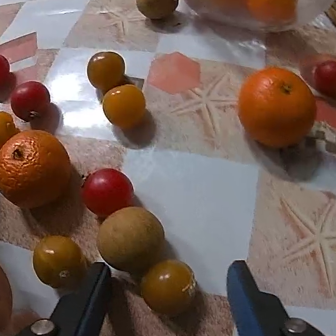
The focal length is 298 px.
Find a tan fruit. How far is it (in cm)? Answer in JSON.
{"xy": [130, 238], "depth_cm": 10.9}
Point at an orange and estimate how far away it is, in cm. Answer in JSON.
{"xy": [32, 169], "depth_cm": 11.5}
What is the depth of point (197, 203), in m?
0.14
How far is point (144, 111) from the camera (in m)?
0.14
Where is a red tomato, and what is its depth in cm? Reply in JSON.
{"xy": [108, 191], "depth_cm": 12.1}
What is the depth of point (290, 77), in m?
0.12
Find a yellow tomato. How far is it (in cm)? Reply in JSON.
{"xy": [168, 287], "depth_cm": 10.7}
